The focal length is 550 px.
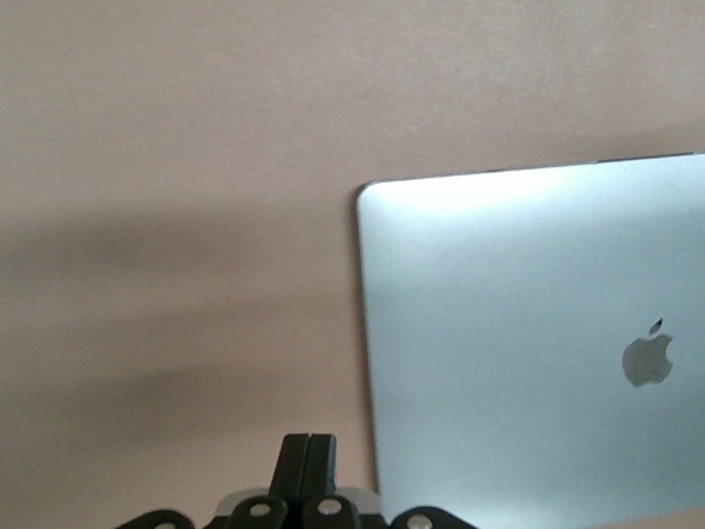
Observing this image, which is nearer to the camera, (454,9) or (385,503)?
(454,9)

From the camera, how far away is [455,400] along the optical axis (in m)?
0.290

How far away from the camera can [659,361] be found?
30.4cm

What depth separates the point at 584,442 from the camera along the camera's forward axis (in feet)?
1.011

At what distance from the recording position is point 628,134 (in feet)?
0.916

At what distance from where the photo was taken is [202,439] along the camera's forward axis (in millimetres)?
279

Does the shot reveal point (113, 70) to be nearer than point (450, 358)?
Yes

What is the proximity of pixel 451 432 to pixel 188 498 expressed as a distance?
0.471 feet

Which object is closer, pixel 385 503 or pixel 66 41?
pixel 66 41

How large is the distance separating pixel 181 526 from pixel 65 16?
8.50 inches

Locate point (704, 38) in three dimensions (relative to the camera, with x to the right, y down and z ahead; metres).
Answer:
(0.178, -0.114, 0.274)

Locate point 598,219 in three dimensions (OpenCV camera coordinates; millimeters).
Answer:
(127, -23, 280)

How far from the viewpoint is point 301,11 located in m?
0.242

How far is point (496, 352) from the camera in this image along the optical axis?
0.942 feet

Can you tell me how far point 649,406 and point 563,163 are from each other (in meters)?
0.149

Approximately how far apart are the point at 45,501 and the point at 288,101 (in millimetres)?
234

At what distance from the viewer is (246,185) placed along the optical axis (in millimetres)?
254

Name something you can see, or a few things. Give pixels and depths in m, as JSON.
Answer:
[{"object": "lid", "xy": [563, 351], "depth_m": 0.294}]
